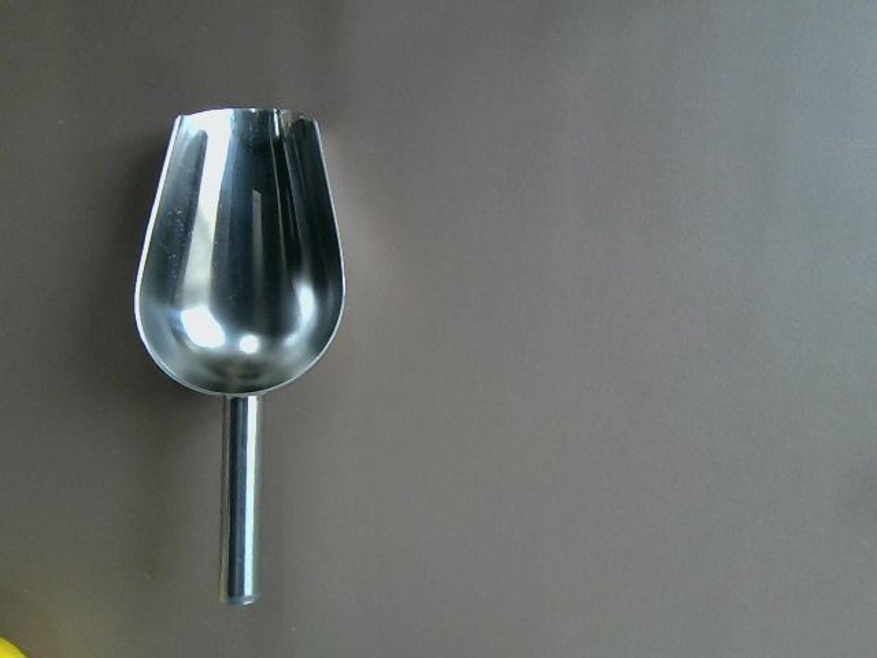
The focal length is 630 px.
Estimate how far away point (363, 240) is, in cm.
33.3
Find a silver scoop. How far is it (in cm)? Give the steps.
Pixel: (239, 295)
Endpoints: (139, 330), (308, 367)
Span in pixels = √((308 − 139)² + (367 − 330)²) = 173 px
Actual span ≈ 7.8 cm
Depth = focal length × actual span / span in pixels = 630 × 7.8 / 173 = 28.4 cm
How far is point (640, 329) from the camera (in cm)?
33.7
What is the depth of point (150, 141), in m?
0.328
